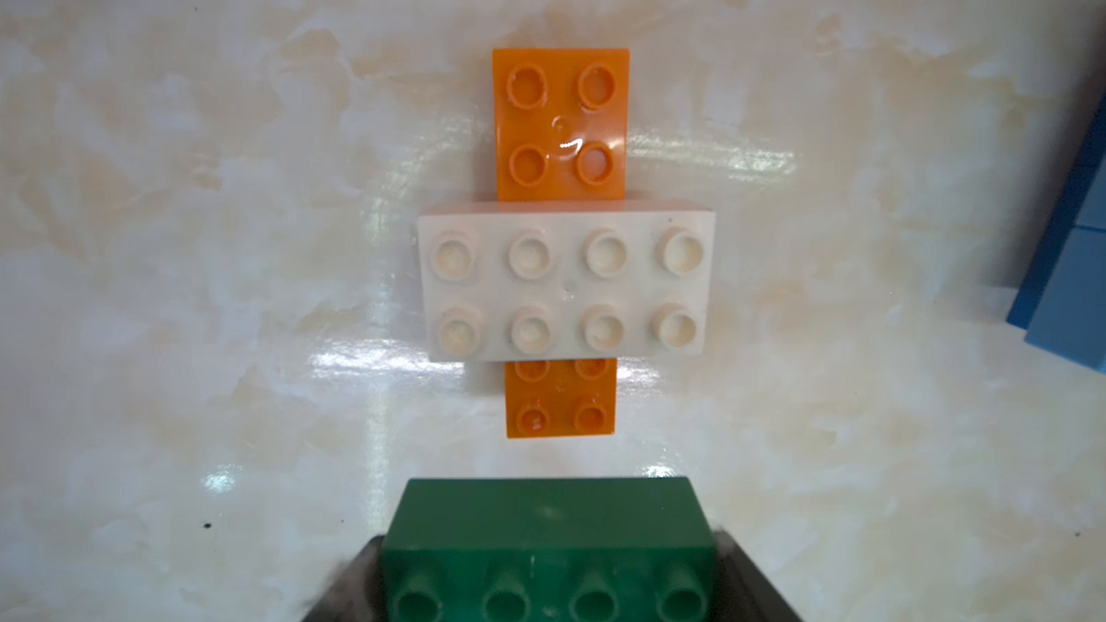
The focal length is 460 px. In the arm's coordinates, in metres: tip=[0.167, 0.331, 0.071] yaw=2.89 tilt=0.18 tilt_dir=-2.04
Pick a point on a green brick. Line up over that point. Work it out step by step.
Green brick: at (543, 576)
Where the gripper would land: (544, 567)
Error right in the picture ~ -0.001 m
Error up in the picture ~ 0.014 m
Picture right, in the arm's axes = (cos(yaw), sin(yaw)) = (cos(2.89), sin(2.89)) = (-0.969, 0.249)
Picture up, in the arm's axes = (-sin(yaw), cos(yaw)) = (-0.249, -0.969)
Move = error right * picture right + error up * picture up = -0.001 * (-0.969, 0.249) + 0.014 * (-0.249, -0.969) = (-0.003, -0.014) m
New position = tip + move = (0.167, 0.331) + (-0.003, -0.014) = (0.164, 0.317) m
Distance to move = sqrt((-0.003)**2 + (-0.014)**2) = 0.014 m
Lined up to begin with (within 0.02 m)? 0.014 < 0.02, so yes
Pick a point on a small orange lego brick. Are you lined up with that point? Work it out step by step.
Small orange lego brick: at (561, 396)
Where the gripper would land: (544, 567)
Error right in the picture ~ 0.007 m
Error up in the picture ~ 0.018 m
Picture right, in the arm's axes = (cos(yaw), sin(yaw)) = (cos(2.89), sin(2.89)) = (-0.969, 0.249)
Picture up, in the arm's axes = (-sin(yaw), cos(yaw)) = (-0.249, -0.969)
Move = error right * picture right + error up * picture up = 0.007 * (-0.969, 0.249) + 0.018 * (-0.249, -0.969) = (-0.011, -0.016) m
New position = tip + move = (0.167, 0.331) + (-0.011, -0.016) = (0.156, 0.315) m
Distance to move = sqrt((-0.011)**2 + (-0.016)**2) = 0.019 m
Lined up (within 0.02 m)? 0.019 < 0.02, so yes
